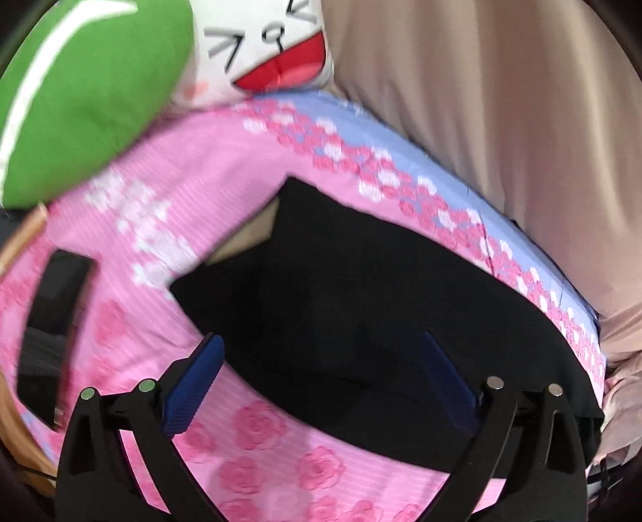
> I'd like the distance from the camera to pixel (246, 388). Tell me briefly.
The distance between the lens and pixel (246, 388) is 15.8 cm.
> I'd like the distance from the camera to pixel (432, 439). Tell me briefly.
The distance between the lens and pixel (432, 439) is 16.0 cm.
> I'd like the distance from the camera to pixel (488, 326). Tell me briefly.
The distance between the lens and pixel (488, 326) is 24.2 cm.
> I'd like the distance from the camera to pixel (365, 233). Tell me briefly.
The distance between the lens and pixel (365, 233) is 25.4 cm.
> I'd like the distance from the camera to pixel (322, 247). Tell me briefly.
The distance between the lens and pixel (322, 247) is 22.7 cm.
